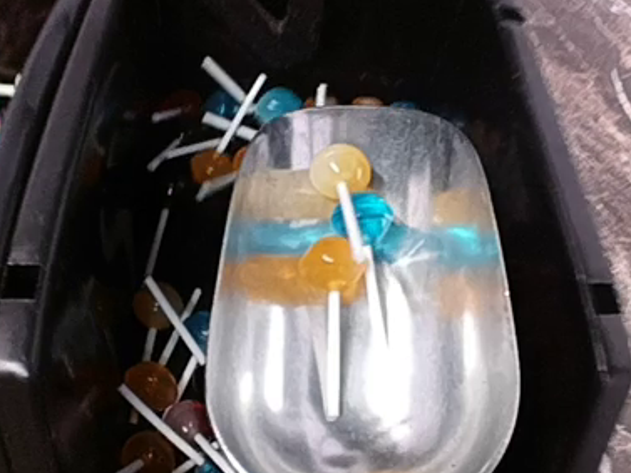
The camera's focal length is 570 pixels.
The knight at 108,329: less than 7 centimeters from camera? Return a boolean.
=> Not in the image.
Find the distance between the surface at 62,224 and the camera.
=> Around 10 centimeters.
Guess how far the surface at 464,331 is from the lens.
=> Around 11 centimeters.
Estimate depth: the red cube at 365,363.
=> Red cube not visible.
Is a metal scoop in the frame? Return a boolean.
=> True
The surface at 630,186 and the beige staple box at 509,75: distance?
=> Not in the image.
